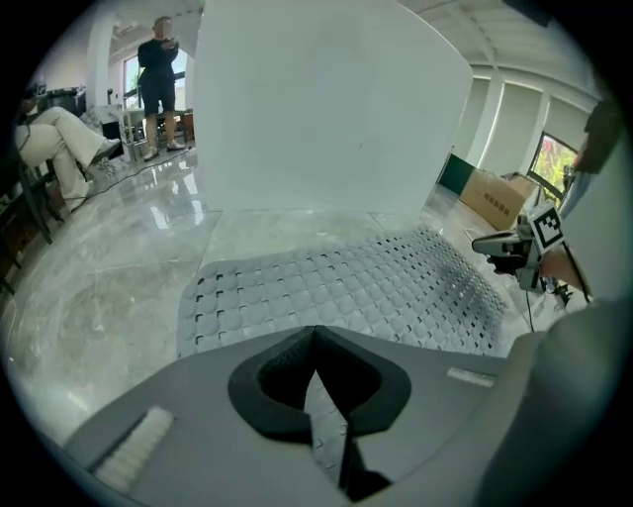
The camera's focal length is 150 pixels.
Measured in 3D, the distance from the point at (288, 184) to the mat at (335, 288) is 0.251 m.
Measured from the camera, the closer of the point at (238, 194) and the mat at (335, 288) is the mat at (335, 288).
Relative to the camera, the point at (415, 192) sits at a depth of 0.423 m.
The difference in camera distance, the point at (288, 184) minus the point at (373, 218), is -0.086 m.
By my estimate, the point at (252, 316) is 0.162 m from the camera.
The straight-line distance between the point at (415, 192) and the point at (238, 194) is 0.525 m.
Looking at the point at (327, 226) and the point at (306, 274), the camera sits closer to the point at (306, 274).
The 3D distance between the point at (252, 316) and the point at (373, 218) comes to 0.383 m.
